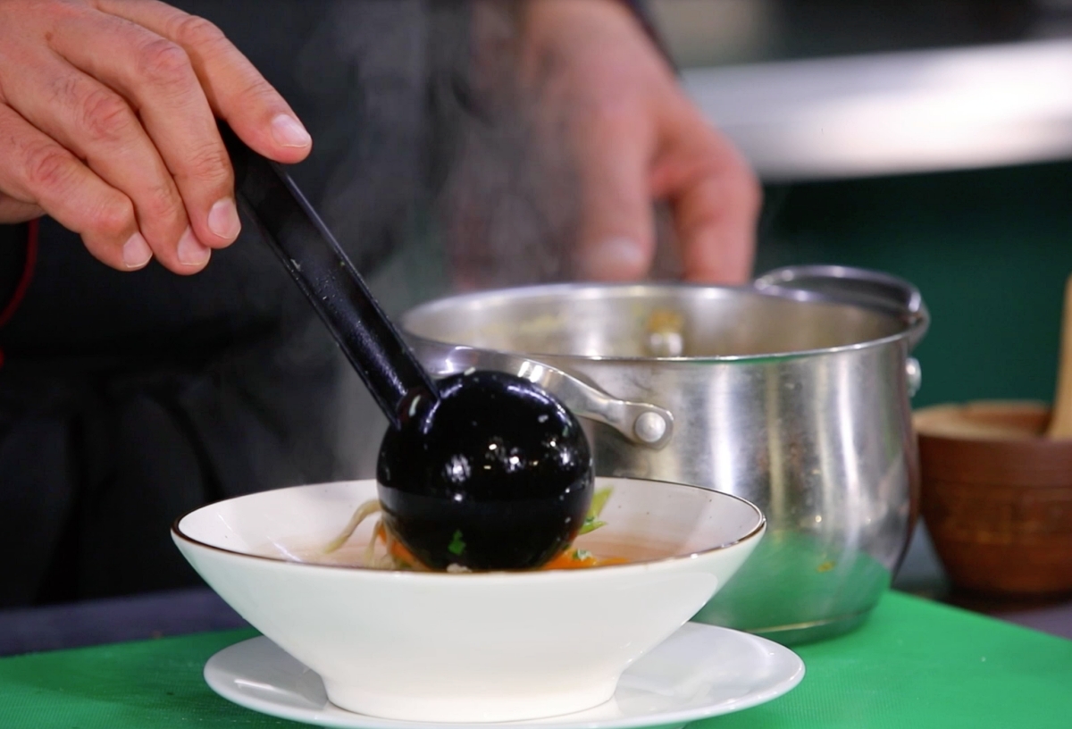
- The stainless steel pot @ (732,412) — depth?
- Estimated at 76.8 cm.
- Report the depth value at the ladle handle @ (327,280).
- It's 73.2 cm away.
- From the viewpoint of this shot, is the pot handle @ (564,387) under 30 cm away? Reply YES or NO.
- NO
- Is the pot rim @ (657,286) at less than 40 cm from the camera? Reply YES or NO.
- NO
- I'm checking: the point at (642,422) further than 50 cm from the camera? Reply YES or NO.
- YES
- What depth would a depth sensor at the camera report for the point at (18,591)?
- It's 107.1 cm away.
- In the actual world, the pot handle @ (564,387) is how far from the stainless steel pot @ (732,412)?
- Around 6.8 cm, point to point.
